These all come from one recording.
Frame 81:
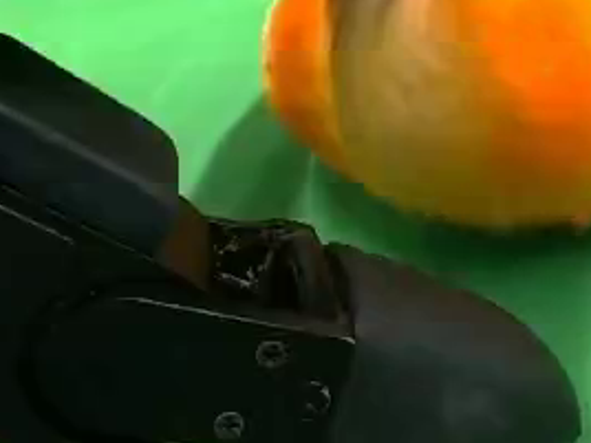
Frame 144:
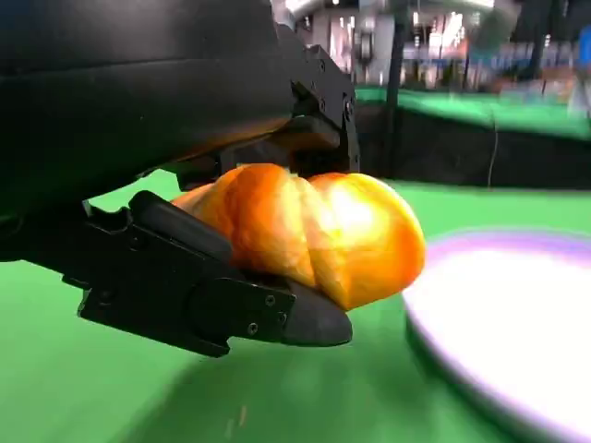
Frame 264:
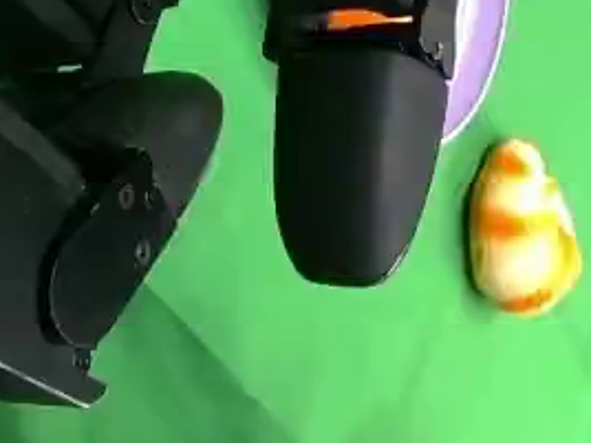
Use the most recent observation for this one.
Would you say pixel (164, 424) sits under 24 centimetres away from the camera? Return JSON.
{"answer": false}
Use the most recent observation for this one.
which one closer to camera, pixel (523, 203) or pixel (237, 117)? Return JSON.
{"answer": "pixel (237, 117)"}
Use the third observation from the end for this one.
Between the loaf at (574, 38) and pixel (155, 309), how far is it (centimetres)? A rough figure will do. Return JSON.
{"answer_cm": 6}
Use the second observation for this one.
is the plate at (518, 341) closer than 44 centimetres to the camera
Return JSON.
{"answer": true}
